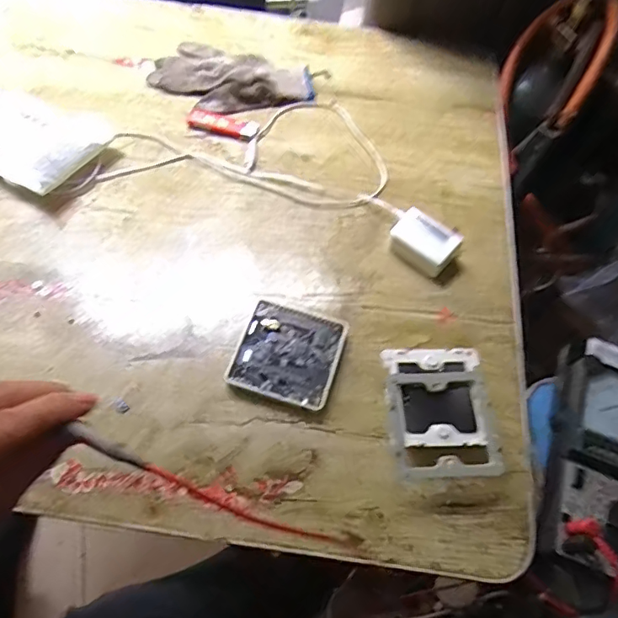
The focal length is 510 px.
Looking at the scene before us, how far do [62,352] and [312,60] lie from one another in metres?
0.487

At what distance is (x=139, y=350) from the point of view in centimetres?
45.6

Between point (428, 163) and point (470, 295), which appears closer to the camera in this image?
point (470, 295)

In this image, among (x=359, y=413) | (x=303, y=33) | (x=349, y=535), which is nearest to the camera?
(x=349, y=535)

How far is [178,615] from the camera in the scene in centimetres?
39.0

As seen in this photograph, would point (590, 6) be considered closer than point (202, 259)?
No

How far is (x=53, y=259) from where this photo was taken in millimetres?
502

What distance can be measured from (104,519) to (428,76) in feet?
2.068

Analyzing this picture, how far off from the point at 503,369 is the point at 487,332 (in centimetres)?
3.8

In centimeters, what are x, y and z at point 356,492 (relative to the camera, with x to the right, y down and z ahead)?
(3.8, 14.5, 40.4)

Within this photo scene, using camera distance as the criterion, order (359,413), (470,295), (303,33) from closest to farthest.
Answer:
1. (359,413)
2. (470,295)
3. (303,33)

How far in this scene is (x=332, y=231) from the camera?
0.534 m

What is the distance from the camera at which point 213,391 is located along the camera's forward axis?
1.430 ft

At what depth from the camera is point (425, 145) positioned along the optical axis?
603 mm

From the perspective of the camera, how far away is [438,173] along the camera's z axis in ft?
1.913

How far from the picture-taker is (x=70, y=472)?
401 mm

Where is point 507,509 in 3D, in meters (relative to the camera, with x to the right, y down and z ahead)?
(0.157, 0.159, 0.406)

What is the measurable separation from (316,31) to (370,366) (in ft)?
1.663

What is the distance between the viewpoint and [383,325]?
18.98 inches

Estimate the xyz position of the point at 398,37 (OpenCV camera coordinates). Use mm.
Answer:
(125, -378, 713)

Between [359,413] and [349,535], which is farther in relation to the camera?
[359,413]

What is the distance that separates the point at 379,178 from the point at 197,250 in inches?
8.50

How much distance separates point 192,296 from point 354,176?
230 millimetres
